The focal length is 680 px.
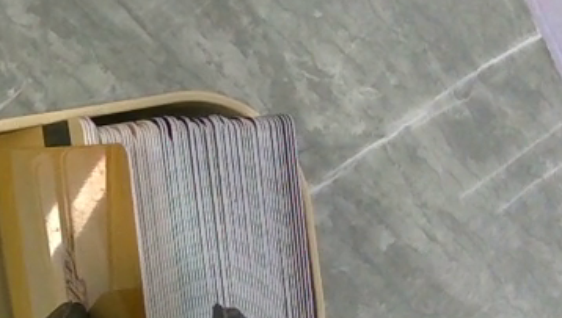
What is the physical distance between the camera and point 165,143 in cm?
14.9

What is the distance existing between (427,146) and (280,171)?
0.134m

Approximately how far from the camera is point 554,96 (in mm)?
346

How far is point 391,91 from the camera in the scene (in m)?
0.279

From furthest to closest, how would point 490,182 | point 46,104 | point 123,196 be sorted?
1. point 490,182
2. point 46,104
3. point 123,196

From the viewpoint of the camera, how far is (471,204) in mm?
308

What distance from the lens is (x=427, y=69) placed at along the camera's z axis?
0.959ft

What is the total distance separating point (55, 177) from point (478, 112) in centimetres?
21.5

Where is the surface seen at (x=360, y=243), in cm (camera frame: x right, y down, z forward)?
(3.0, 3.3, 26.7)

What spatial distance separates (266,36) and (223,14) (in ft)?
0.060

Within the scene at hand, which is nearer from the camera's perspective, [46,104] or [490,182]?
[46,104]

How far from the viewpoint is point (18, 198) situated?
153mm

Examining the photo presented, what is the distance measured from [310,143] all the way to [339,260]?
0.152 ft

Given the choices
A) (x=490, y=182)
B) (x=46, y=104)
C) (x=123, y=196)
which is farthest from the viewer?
(x=490, y=182)

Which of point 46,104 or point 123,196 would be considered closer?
point 123,196

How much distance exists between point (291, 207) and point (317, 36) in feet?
0.331

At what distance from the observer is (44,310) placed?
0.481 feet

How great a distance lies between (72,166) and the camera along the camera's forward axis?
0.140 m

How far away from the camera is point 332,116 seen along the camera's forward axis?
0.260 m

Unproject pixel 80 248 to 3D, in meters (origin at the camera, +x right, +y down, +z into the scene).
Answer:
(-0.043, 0.019, 0.140)

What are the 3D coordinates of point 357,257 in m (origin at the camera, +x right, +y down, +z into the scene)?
(0.028, 0.038, 0.267)

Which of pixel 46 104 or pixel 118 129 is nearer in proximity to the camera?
pixel 118 129

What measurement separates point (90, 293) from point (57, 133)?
37mm
